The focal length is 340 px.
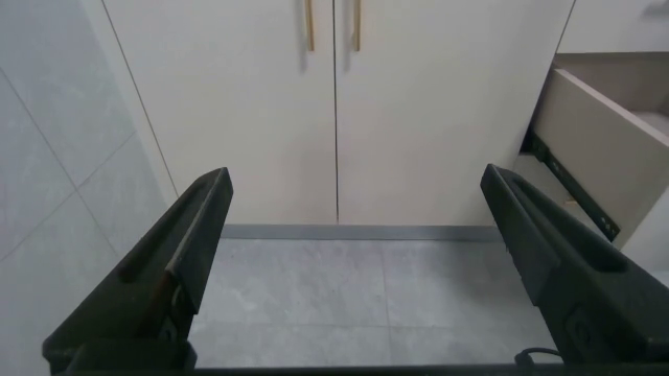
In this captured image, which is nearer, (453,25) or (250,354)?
(453,25)

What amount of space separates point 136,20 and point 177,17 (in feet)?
0.24

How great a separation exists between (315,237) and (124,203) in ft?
1.58

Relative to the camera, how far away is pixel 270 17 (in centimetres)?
58.6

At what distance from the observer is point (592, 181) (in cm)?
55.1

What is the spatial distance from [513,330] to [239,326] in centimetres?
63.5

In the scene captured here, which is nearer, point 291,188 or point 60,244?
point 60,244

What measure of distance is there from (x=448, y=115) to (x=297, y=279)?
0.54 m

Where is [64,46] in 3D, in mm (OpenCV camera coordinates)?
(-429, -232, 548)

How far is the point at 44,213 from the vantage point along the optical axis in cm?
52.3

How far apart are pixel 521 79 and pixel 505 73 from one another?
35 millimetres

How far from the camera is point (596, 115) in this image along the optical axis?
53.5 cm

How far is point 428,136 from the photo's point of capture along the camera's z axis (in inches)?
28.62

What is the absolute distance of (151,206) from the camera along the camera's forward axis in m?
0.79

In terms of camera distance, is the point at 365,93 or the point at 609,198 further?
the point at 365,93

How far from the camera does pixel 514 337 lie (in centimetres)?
77.7

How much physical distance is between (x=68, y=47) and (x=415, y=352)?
869 mm

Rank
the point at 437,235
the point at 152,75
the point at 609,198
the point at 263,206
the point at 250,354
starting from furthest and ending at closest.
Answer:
the point at 437,235 > the point at 263,206 > the point at 250,354 > the point at 152,75 > the point at 609,198

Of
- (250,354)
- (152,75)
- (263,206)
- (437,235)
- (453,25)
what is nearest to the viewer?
(453,25)

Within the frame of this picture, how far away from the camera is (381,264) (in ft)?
3.06

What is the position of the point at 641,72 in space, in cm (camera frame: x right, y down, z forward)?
(64.3, -24.7, 71.0)

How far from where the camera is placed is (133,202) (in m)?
0.73

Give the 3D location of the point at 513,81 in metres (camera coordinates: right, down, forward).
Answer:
(0.342, -0.207, 0.646)
